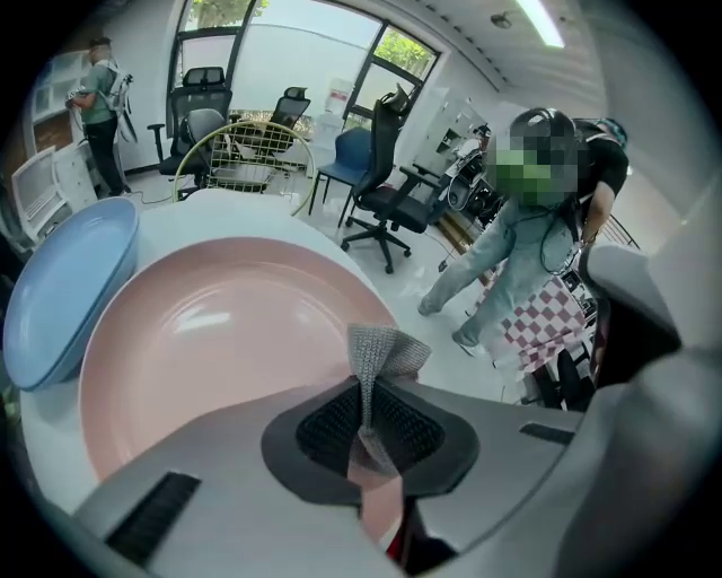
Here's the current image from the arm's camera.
How far does the camera sit from the spot at (398, 234) (metres)? A rough figure will do.
=> ~1.8 m
Tell me whether the spot at (417, 212) is closer to the camera than the spot at (407, 402).
=> no
How far into the scene is the spot at (340, 143), counting from the camera (metres)? A rough figure will do.
=> ~1.2 m
which one is more distant the spot at (252, 174) or the spot at (429, 237)
=> the spot at (429, 237)
